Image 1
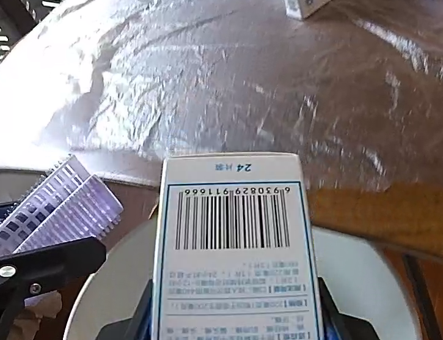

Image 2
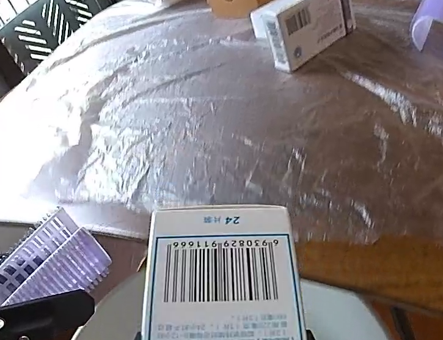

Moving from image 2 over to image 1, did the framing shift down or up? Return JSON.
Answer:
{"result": "down"}
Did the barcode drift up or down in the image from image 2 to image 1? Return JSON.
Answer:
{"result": "up"}
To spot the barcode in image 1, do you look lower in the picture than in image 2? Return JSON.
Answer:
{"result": "no"}
